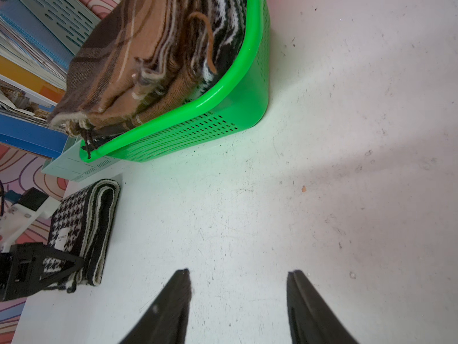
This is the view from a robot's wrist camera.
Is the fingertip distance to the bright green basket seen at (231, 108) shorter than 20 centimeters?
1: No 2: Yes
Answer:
2: Yes
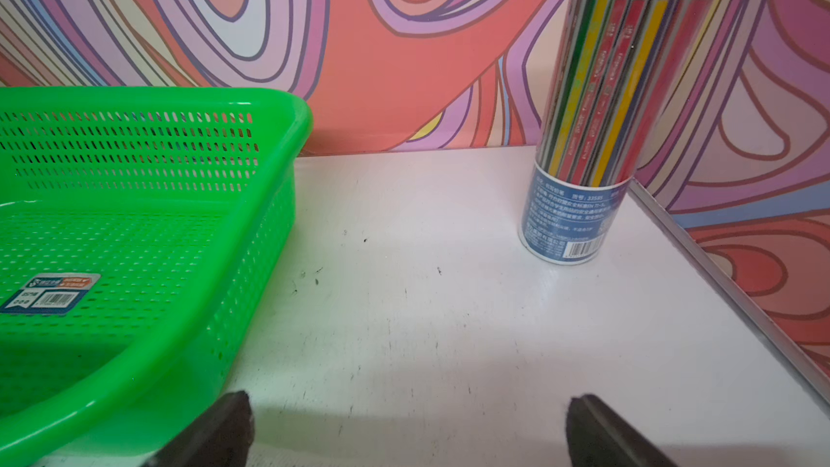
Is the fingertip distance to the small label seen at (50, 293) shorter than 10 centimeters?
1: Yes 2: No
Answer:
2: No
